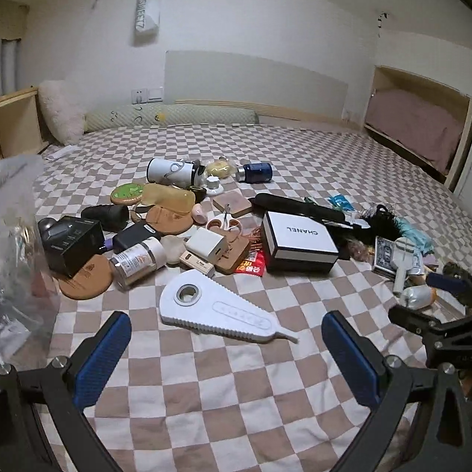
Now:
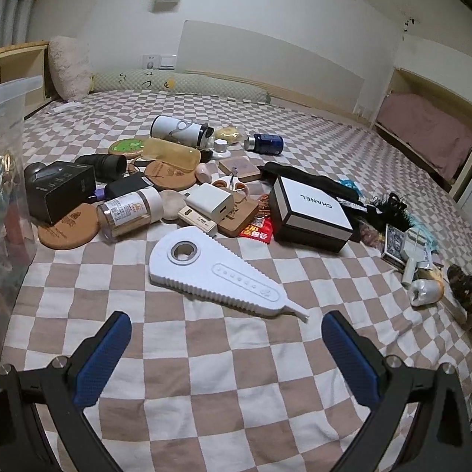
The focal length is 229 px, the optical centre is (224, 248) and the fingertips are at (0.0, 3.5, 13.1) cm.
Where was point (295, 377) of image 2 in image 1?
[288, 390]
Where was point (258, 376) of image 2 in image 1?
[256, 391]
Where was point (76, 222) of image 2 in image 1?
[92, 274]
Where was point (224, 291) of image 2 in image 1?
[224, 325]
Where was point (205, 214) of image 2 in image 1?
[203, 258]
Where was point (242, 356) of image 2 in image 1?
[242, 377]
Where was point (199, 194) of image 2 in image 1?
[196, 240]
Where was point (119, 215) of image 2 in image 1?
[129, 267]
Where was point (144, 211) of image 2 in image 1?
[149, 261]
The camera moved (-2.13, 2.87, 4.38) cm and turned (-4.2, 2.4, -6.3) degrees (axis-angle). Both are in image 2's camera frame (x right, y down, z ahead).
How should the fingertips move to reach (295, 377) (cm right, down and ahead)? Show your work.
In image 1: (288, 390)
Lens distortion: noticeable, but triangulation still works here
Corrected for the turn = (288, 390) rotated by (4.2, -2.4, 6.3) degrees = (261, 372)
Parallax in x = 261 - 295 = -34 px
Pixels from centre = 261 - 224 = 37 px
Depth = (focal length * move right - pixels from centre * move ahead) / parallax = (229 * (-2.13) - 37 * 4.38) / (-34) = (-487.77 - 162.06) / (-34) = -649.83 / (-34) = 19.1 cm
Right of the camera: about 6.9 cm
Down from the camera: about 12.7 cm
From the fingertips = (right, down, depth) - fingertips = (6.9, 12.7, 19.1) - (0.0, 3.5, 13.1) = (6.9, 9.2, 6.0) cm
Between the fingers? no
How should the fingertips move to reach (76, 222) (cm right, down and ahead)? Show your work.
In image 1: (92, 274)
Lens distortion: too large to triangulate
Depth by eye: about 26.0 cm
Right of the camera: about -19.9 cm
Down from the camera: about -3.4 cm
From the fingertips = (right, down, depth) - fingertips = (-19.9, -3.4, 26.0) - (0.0, 3.5, 13.1) = (-19.9, -6.9, 12.9) cm
Between the fingers? no
